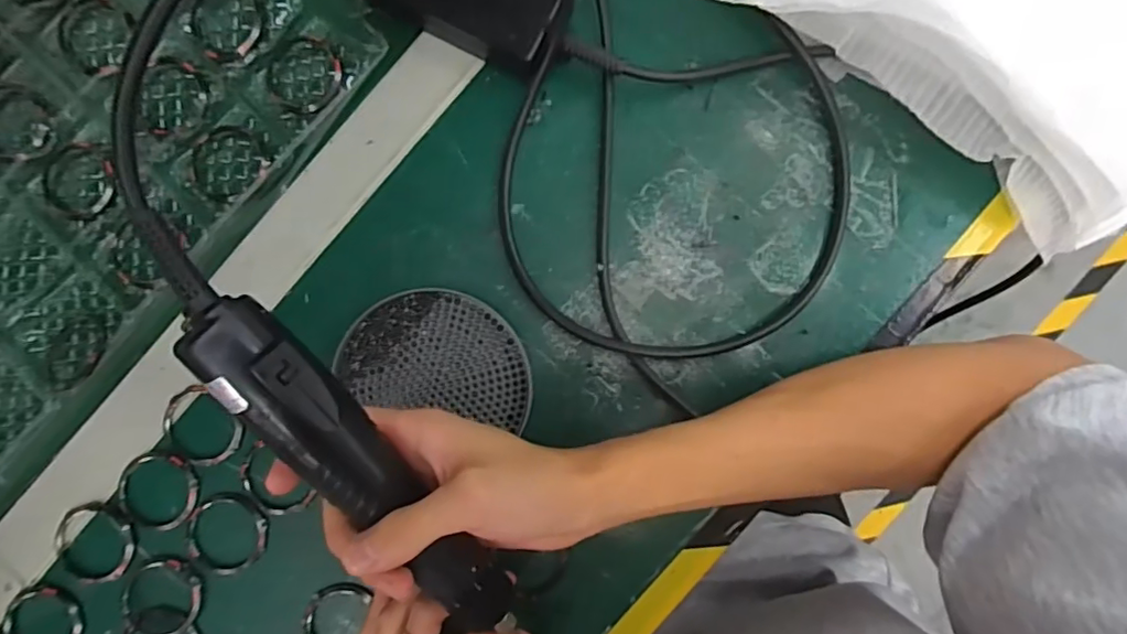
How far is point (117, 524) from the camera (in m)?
0.376
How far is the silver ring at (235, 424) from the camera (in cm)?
37.7
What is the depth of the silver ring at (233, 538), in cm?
37.5
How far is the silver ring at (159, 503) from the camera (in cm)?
37.6
